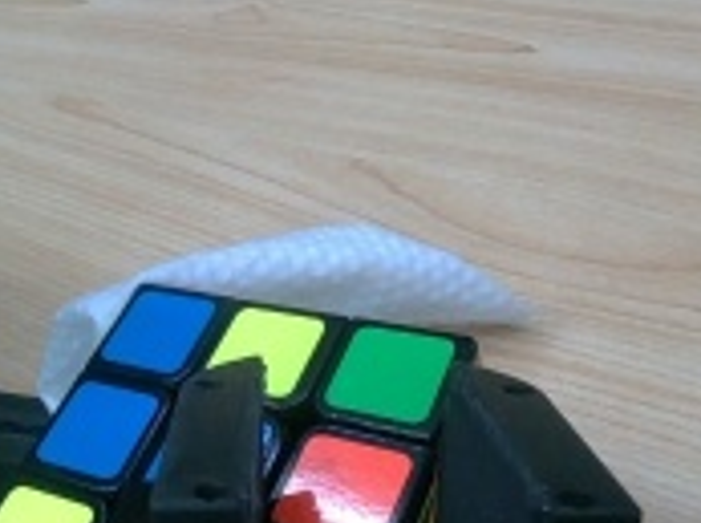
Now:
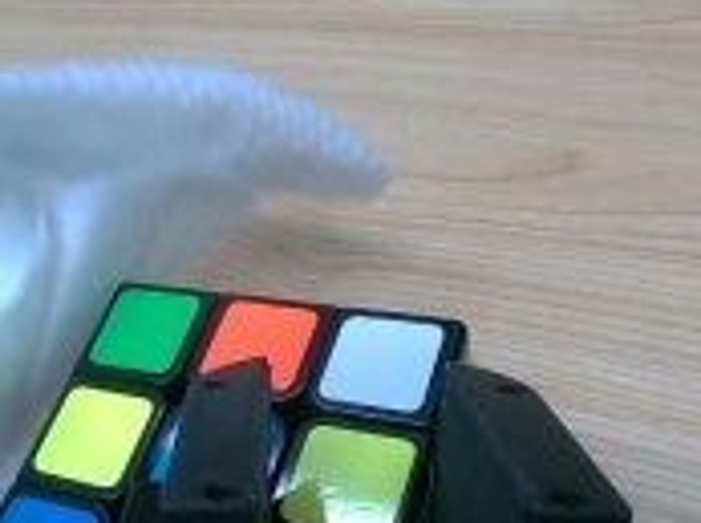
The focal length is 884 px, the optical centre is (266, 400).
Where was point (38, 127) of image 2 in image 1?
moved
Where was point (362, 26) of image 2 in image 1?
[508, 81]
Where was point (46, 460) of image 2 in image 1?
moved
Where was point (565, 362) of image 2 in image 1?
out of view
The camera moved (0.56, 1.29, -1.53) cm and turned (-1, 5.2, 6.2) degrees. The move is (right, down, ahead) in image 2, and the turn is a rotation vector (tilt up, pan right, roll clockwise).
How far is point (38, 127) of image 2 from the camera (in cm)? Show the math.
Same point in image 1: it moved, so can't triangulate
Depth ≈ 13.3 cm
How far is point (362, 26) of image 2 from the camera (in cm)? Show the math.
Same point in image 1: (508, 81)
Lens distortion: small
Without the rotation = (508, 81) rotated by (1, -5.2, -6.2) degrees = (389, 50)
Shift in x = 389 − 362 = 27 px
Pixels from centre = 389 − 266 = 123 px
Depth = (focal length × move right − pixels from centre × move ahead) ÷ shift = (884 × 0.56 − 123 × (-1.53)) ÷ 27 = (495.04 − (-188.19)) ÷ 27 = 683.23 ÷ 27 = 25.3 cm
